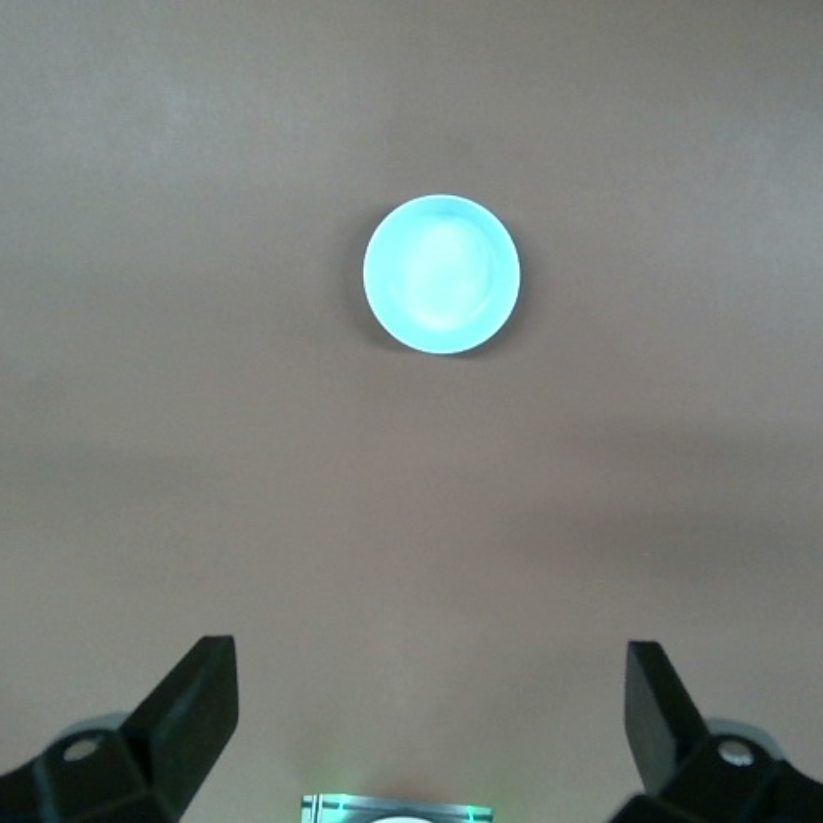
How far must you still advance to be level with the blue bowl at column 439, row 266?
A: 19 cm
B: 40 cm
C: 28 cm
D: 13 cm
B
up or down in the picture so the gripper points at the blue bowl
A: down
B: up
B
